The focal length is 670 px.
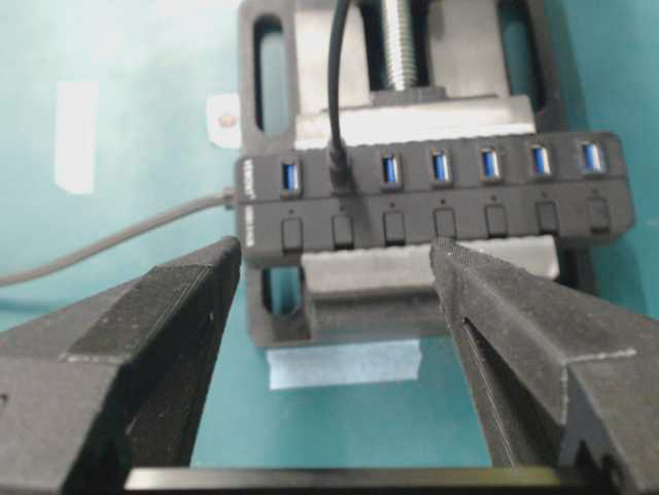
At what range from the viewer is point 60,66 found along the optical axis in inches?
14.59

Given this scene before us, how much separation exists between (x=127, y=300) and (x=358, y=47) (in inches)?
9.88

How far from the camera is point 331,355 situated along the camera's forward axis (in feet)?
1.025

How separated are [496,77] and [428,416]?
0.163 m

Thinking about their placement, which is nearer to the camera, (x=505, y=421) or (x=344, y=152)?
(x=505, y=421)

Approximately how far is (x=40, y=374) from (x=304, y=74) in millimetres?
268

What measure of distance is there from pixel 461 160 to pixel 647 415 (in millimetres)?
213

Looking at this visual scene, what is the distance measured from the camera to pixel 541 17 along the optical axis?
1.170 feet

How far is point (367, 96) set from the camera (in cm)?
32.0

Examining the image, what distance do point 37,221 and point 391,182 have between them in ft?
0.615

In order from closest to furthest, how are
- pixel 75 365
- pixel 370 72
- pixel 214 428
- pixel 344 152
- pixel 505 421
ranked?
1. pixel 75 365
2. pixel 505 421
3. pixel 344 152
4. pixel 214 428
5. pixel 370 72

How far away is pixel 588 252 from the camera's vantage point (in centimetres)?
31.5

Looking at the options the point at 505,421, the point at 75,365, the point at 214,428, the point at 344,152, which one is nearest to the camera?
the point at 75,365

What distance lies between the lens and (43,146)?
355mm

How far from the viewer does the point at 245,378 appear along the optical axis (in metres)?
0.311

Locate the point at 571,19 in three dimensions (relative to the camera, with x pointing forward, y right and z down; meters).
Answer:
(0.365, 0.135, -0.130)

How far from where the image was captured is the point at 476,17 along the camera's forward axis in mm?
333

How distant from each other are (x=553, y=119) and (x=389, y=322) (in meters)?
0.147

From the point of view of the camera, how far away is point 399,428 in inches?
11.84

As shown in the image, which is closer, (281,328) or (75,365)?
(75,365)

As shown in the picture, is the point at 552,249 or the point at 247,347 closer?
the point at 552,249

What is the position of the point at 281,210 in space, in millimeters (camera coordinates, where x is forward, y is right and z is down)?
(275, -18, -19)

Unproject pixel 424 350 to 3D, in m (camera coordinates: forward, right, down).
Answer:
(0.311, 0.046, 0.043)
